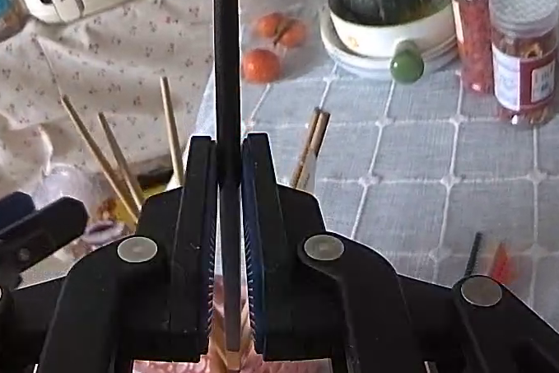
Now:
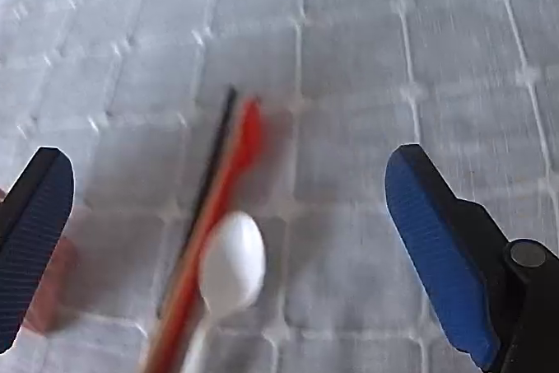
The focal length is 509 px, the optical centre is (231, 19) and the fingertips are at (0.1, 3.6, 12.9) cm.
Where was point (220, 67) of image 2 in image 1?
[464, 212]
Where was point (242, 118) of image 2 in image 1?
[490, 261]
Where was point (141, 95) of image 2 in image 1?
[389, 229]
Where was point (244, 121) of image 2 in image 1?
[493, 264]
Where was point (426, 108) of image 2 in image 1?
out of view
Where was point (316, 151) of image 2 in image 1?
[550, 293]
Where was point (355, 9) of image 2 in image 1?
out of view
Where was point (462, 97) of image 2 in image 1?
out of view
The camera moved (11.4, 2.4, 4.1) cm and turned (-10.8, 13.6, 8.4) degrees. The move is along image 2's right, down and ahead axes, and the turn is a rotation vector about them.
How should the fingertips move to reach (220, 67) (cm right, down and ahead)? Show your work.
Same point in image 1: (464, 212)
Lens distortion: too large to triangulate
Depth by eye ≈ 35.1 cm
Right of the camera = (x - centre x) * depth / focal length = (220 - 231) * 35.1 / 509 = -0.8 cm
Down from the camera = (y - centre y) * depth / focal length = (67 - 19) * 35.1 / 509 = 3.3 cm
From the fingertips = (right, down, depth) - fingertips = (-0.8, 3.3, 35.1) - (0.1, 3.6, 12.9) = (-0.9, -0.3, 22.2) cm
Would the fingertips close on that exact spot? no
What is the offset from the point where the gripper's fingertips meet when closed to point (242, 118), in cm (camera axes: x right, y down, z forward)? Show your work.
Same point in image 1: (490, 261)
Lens distortion: too large to triangulate
Depth by eye ≈ 29.9 cm
Right of the camera = (x - centre x) * depth / focal length = (242 - 231) * 29.9 / 509 = 0.6 cm
Down from the camera = (y - centre y) * depth / focal length = (118 - 19) * 29.9 / 509 = 5.8 cm
From the fingertips = (right, down, depth) - fingertips = (0.6, 5.8, 29.9) - (0.1, 3.6, 12.9) = (0.5, 2.2, 17.0) cm
Would the fingertips close on that exact spot? no
